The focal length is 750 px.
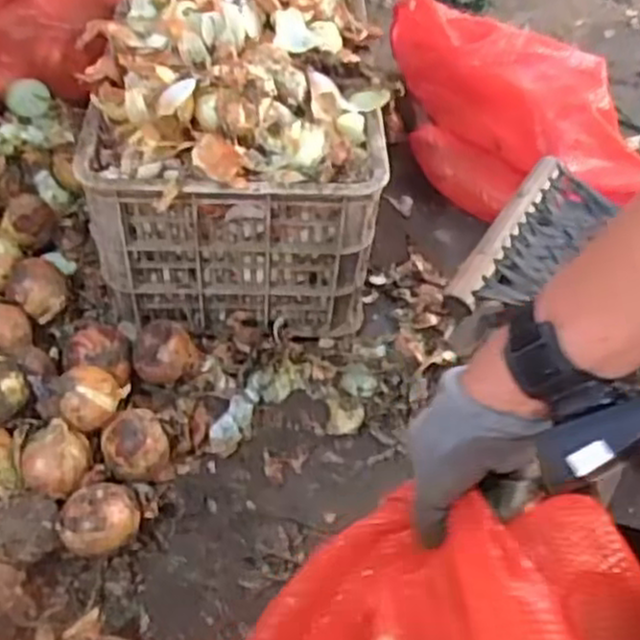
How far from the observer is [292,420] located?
936 mm

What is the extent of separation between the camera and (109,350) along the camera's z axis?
91.0 centimetres

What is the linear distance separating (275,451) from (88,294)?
0.346 m

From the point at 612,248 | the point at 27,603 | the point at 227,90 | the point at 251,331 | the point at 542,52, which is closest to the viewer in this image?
the point at 612,248

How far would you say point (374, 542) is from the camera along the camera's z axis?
523 mm

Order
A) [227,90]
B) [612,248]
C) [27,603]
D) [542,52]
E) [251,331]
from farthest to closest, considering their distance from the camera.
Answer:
1. [542,52]
2. [251,331]
3. [227,90]
4. [27,603]
5. [612,248]

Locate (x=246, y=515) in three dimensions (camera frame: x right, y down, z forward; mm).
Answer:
(-85, 224, 864)

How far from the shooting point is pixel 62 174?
3.694 feet

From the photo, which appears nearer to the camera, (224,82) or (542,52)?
(224,82)

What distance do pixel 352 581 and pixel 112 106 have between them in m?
0.610

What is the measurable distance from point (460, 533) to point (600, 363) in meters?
0.150

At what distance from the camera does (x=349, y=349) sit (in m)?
0.996

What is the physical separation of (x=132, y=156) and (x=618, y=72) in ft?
3.450

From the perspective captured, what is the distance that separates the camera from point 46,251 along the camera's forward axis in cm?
107.6

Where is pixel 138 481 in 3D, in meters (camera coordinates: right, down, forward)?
(-0.207, 0.183, 0.853)

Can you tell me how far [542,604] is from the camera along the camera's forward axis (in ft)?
1.351

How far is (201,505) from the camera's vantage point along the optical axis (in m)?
0.864

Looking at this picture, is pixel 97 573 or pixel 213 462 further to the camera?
pixel 213 462

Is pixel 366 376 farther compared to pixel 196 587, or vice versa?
pixel 366 376

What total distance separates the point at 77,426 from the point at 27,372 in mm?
98

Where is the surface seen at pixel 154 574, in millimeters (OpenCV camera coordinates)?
(-178, 273, 810)

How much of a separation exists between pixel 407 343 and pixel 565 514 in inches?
20.40

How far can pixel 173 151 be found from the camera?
0.806m
